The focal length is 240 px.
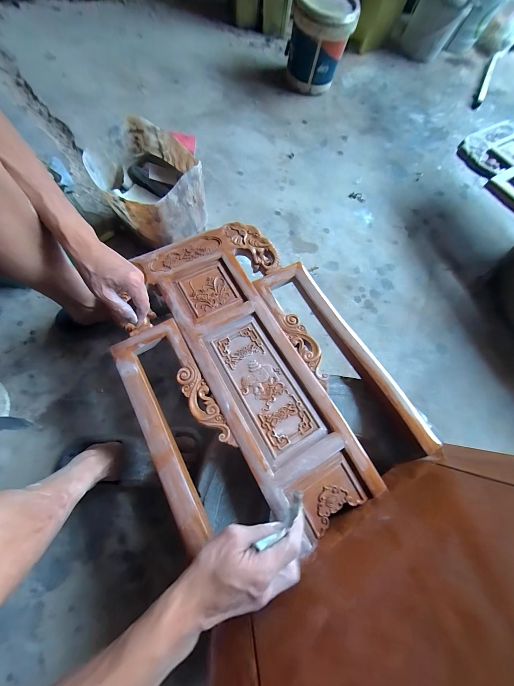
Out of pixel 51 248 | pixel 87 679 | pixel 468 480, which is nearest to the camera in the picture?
pixel 87 679

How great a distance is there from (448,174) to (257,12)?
1.202 m

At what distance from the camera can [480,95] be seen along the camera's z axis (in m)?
0.954

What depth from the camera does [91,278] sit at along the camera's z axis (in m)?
0.347

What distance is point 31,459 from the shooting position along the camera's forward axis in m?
0.489

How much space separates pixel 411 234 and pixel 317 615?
0.950 metres

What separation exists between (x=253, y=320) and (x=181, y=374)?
6.82 inches

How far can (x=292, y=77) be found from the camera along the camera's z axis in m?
0.905

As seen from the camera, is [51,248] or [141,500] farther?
[141,500]

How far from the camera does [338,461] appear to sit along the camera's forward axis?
39.0 cm

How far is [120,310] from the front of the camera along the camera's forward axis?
0.382 metres

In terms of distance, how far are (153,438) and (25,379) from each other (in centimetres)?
39.5

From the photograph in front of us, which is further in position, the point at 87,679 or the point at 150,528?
the point at 150,528

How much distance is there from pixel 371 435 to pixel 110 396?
564mm

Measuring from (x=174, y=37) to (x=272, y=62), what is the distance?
38.0cm

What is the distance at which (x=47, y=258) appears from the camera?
359 millimetres

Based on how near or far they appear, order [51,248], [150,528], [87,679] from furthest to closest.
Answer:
[150,528]
[51,248]
[87,679]

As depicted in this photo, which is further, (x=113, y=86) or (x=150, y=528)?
(x=113, y=86)

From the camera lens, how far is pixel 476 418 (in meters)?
0.665

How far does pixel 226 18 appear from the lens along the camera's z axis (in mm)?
1001

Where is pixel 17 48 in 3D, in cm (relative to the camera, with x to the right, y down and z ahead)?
(-79.2, -97.3, 79.2)

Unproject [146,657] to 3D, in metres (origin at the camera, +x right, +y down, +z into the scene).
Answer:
(-0.098, 0.280, 0.213)

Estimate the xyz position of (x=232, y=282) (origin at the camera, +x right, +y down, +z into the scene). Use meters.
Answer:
(-0.053, -0.128, 0.509)
